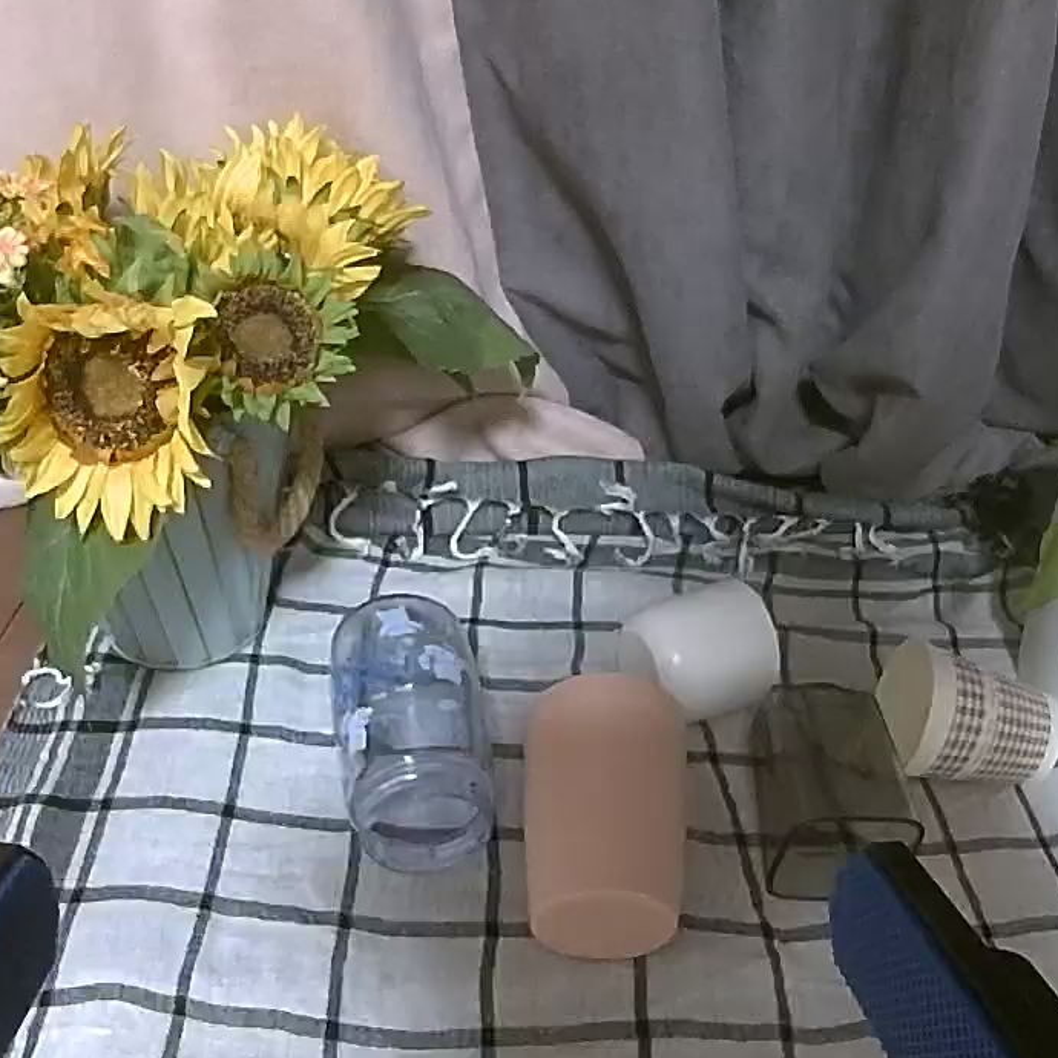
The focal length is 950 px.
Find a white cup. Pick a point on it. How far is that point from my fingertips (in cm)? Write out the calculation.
Where the fingertips would meet: pixel (441, 830), depth ≈ 13.1 cm
White cup: pixel (699, 646), depth ≈ 45.0 cm
Forward = object depth - fingertip depth = 45.0 - 13.1 = 31.9 cm
Right of the fingertips ≈ 12.6 cm
Down from the fingertips ≈ -0.4 cm
Distance = √(forward² + right² + down²) = √(31.9² + 12.6² + (-0.4)²) = 34.3 cm
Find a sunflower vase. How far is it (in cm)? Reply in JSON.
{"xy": [189, 462], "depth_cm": 33.0}
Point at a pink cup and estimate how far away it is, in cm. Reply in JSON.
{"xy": [604, 816], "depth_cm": 36.4}
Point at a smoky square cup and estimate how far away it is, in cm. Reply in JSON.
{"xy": [836, 788], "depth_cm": 36.7}
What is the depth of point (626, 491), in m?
0.600
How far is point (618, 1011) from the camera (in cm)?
34.6
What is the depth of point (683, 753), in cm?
40.1
